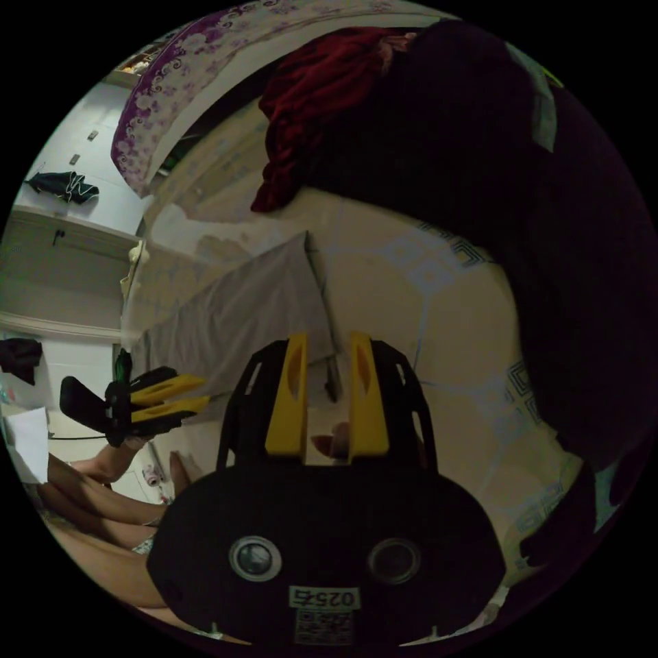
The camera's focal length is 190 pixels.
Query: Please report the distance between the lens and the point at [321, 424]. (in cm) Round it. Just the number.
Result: 16
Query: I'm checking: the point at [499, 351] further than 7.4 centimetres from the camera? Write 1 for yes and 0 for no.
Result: 1
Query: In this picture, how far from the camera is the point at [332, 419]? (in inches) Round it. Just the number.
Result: 6
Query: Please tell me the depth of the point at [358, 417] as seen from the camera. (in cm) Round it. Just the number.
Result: 7
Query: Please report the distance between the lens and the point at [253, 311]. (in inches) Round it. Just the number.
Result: 8
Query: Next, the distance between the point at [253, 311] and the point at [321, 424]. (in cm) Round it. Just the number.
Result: 14
